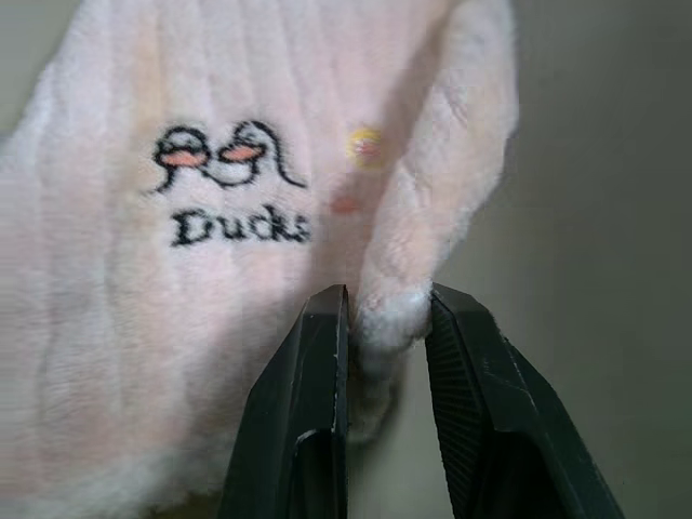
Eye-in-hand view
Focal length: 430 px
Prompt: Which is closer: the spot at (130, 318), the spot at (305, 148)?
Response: The spot at (130, 318).

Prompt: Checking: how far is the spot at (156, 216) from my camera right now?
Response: About 0.114 m.

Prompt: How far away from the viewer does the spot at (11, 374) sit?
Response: About 0.084 m.

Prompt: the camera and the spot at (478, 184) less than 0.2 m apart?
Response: Yes.

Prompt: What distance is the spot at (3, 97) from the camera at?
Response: About 0.113 m.

